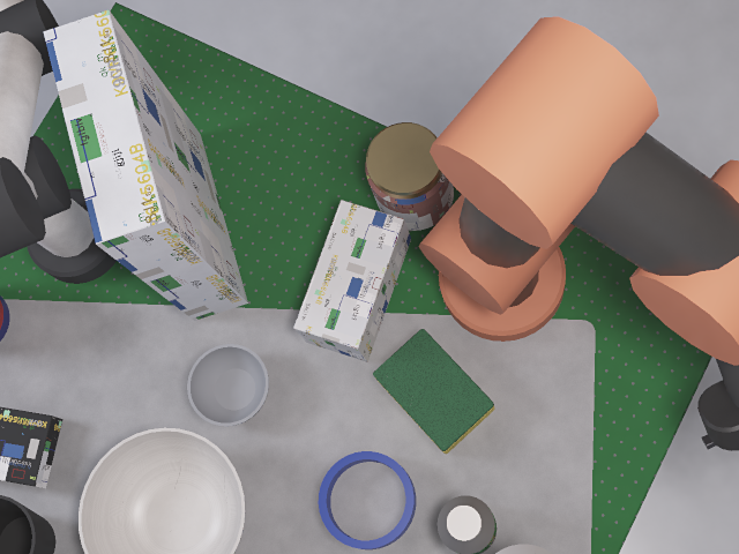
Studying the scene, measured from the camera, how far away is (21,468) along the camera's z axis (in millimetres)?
1148

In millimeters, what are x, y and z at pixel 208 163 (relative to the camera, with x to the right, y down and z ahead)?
(-170, -120, 1233)

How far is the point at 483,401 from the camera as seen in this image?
110.2 cm

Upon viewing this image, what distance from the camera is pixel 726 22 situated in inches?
72.76

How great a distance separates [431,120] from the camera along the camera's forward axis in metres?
1.873

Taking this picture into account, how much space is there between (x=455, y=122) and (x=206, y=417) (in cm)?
54.7

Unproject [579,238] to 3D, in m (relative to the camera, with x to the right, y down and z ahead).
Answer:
(0.211, -0.039, 1.161)

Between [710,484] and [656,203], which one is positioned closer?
[656,203]

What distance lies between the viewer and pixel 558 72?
0.658 metres

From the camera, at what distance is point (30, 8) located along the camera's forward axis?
44.23 inches

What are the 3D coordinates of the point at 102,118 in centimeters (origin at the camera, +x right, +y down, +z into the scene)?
(-21.7, -12.9, 95.0)

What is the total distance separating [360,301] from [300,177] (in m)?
0.184

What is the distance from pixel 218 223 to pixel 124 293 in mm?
131

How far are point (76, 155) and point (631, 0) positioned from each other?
3.934 feet

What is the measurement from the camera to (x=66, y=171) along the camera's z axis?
125.6cm

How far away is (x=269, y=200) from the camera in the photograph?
3.990ft

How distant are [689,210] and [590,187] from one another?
0.256 feet

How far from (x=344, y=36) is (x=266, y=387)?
0.949 metres

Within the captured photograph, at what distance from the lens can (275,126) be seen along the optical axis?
123.7cm
